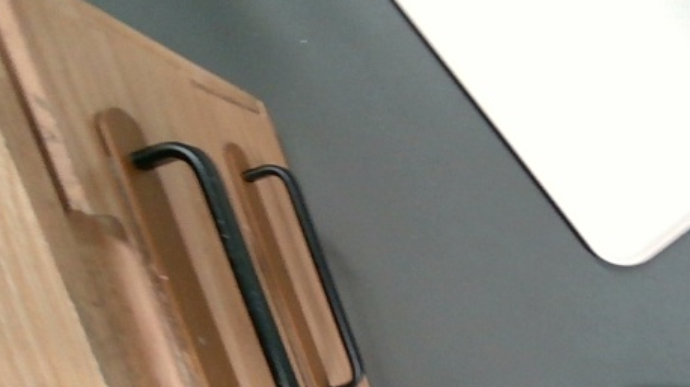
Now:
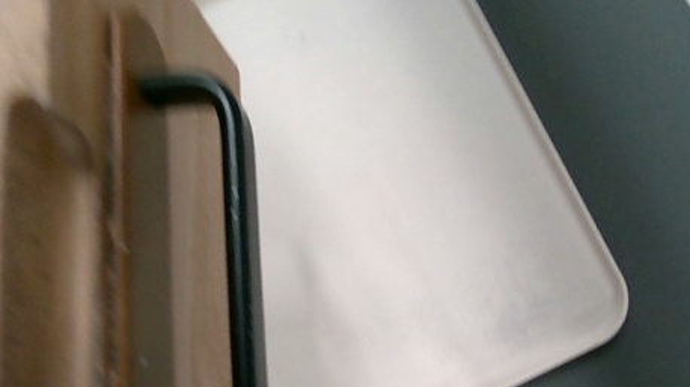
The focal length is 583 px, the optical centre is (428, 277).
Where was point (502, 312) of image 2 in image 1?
out of view
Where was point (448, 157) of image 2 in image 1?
out of view
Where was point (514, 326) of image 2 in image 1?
out of view
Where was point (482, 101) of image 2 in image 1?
out of view
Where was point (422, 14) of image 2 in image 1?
out of view
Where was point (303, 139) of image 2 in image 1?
out of view
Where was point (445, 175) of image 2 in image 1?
out of view
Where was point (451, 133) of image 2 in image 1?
out of view
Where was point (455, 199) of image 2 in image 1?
out of view
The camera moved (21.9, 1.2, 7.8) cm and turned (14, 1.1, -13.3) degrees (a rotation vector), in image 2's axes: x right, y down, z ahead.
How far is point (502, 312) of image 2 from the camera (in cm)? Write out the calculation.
Match in image 1: out of view, so can't triangulate
Estimated depth ≈ 41.6 cm
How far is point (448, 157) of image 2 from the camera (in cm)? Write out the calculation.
Match in image 1: out of view, so can't triangulate
Estimated depth ≈ 43.4 cm
